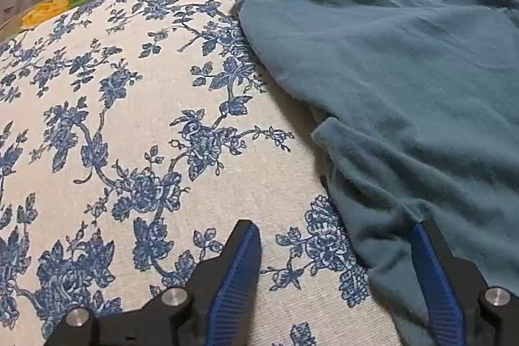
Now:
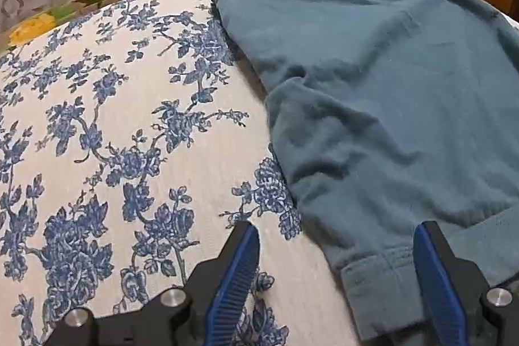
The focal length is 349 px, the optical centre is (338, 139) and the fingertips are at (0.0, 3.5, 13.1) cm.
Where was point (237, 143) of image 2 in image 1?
[280, 172]
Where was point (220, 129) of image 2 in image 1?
[258, 152]
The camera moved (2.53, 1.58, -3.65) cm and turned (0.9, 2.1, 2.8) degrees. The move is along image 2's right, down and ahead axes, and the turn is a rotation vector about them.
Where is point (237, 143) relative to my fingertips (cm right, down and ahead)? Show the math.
Match in image 1: (280, 172)
Lens distortion: small
Without the rotation = (280, 172) rotated by (-0.9, -2.1, -2.8) degrees = (269, 181)
Parallax in y = 181 - 143 = 38 px
Pixels from centre = 181 - 139 = 42 px
Depth = (focal length * move down - pixels from centre * move ahead) / parallax = (349 * 1.58 - 42 * (-3.65)) / 38 = (551.42 - (-153.3)) / 38 = 704.72 / 38 = 18.5 cm
Right of the camera = (x - centre x) * depth / focal length = (237 - 338) * 18.5 / 349 = -5.4 cm
Down from the camera = (y - centre y) * depth / focal length = (143 - 139) * 18.5 / 349 = 0.2 cm
Offset = (right, down, depth) - fingertips = (-5.4, 0.2, 18.5) - (0.0, 3.5, 13.1) = (-5.4, -3.3, 5.4) cm
Between the fingers? no
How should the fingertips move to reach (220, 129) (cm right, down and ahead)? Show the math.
Match in image 1: (258, 152)
Lens distortion: small
Without the rotation = (258, 152) rotated by (-0.9, -2.1, -2.8) degrees = (245, 162)
Parallax in y = 162 - 129 = 33 px
Pixels from centre = 162 - 139 = 23 px
Depth = (focal length * move down - pixels from centre * move ahead) / parallax = (349 * 1.58 - 23 * (-3.65)) / 33 = (551.42 - (-83.95)) / 33 = 635.37 / 33 = 19.3 cm
Right of the camera: about -6.7 cm
Down from the camera: about -0.6 cm
Offset = (right, down, depth) - fingertips = (-6.7, -0.6, 19.3) - (0.0, 3.5, 13.1) = (-6.7, -4.1, 6.2) cm
Between the fingers? no
